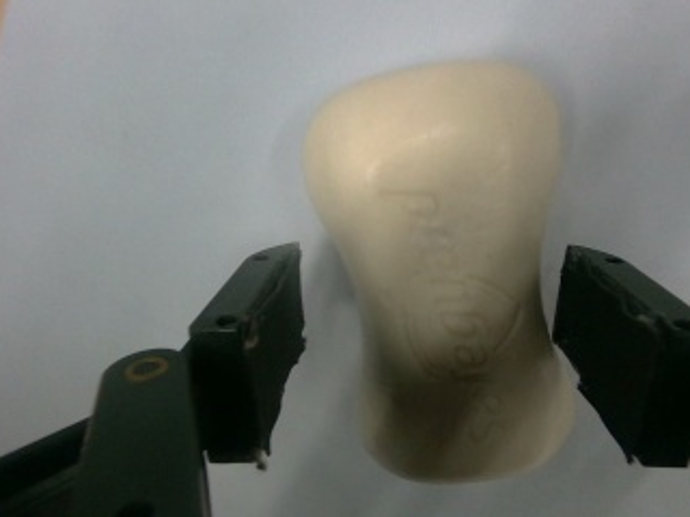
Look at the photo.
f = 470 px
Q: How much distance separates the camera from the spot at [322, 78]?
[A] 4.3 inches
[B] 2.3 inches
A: [A]
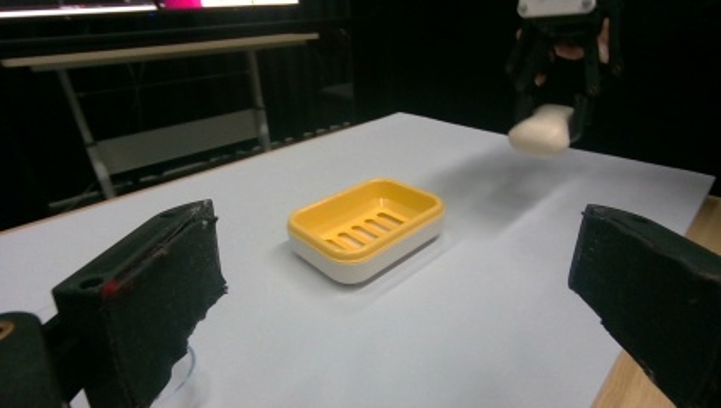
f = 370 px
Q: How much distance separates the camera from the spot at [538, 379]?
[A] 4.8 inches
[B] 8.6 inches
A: [B]
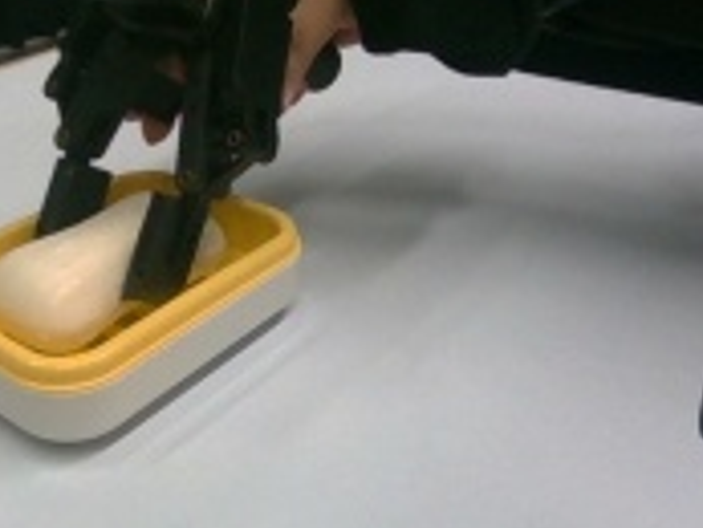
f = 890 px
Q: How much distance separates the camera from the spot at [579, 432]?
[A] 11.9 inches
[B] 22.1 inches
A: [A]
